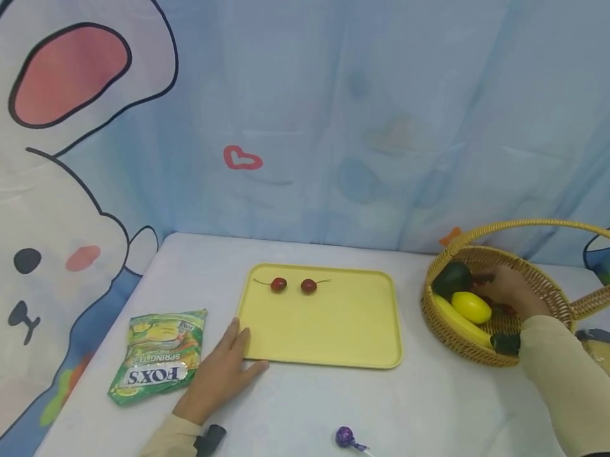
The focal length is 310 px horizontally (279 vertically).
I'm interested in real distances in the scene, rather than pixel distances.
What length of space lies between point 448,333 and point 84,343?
0.620m

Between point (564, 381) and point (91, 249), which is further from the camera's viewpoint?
point (91, 249)

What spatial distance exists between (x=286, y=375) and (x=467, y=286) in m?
0.398

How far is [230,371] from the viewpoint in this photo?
1.557 ft

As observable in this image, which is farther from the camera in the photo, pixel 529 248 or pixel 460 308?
pixel 529 248

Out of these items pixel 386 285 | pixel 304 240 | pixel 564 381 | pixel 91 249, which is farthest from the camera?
pixel 304 240

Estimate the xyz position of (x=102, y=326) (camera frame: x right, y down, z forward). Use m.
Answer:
(-0.361, 0.194, 0.573)

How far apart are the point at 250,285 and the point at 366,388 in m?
0.302

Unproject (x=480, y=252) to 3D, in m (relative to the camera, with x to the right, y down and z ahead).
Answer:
(0.371, 0.057, 0.644)

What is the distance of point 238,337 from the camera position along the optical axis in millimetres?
538

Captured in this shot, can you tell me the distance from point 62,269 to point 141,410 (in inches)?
10.66

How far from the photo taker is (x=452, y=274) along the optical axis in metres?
0.607

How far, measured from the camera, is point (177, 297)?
0.632m

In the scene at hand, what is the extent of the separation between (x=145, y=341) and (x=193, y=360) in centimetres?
8.7

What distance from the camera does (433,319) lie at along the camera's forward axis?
0.559 meters

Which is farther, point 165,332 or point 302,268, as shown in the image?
point 302,268

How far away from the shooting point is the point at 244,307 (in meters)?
0.614

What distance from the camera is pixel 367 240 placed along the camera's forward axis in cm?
71.8

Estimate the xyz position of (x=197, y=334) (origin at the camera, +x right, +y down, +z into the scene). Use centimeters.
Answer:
(-19.2, 21.2, 56.7)

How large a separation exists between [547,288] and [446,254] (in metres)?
0.260

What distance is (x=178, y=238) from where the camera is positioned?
751mm

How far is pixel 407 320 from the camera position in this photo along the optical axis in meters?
0.600

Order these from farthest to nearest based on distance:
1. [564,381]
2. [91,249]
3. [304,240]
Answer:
[304,240], [91,249], [564,381]
